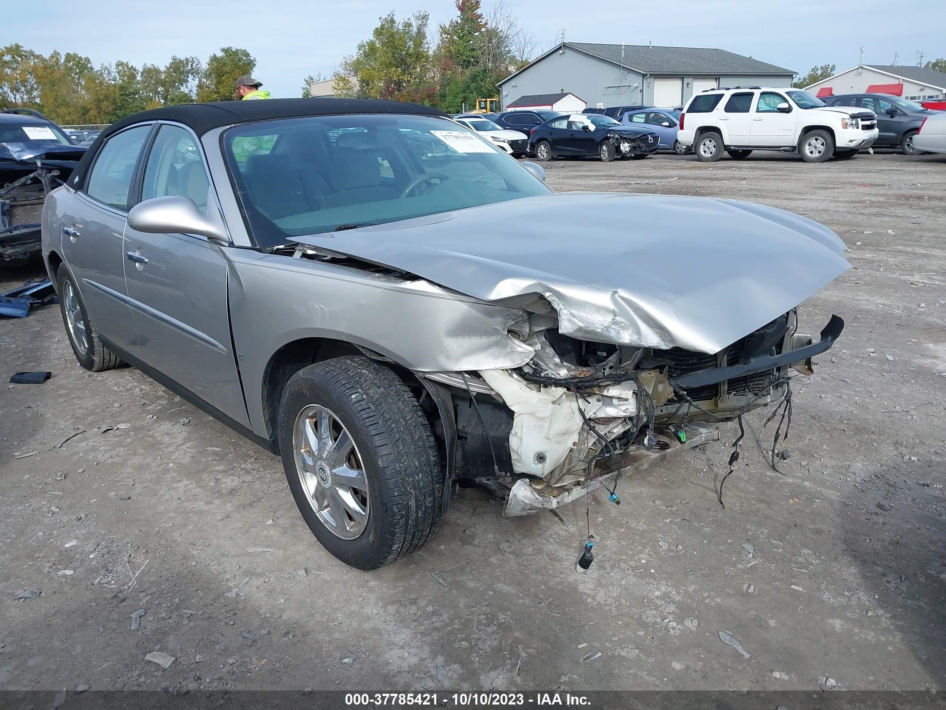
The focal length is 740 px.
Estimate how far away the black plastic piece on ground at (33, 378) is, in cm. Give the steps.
Endpoints: (10, 377), (51, 377)
Physical span ≈ 28.7 cm
Span in the image = 51 - 10 = 41 px
Distance from the camera = focal length · physical span / span in the image = 740 · 28.7 / 41 = 518.0 cm
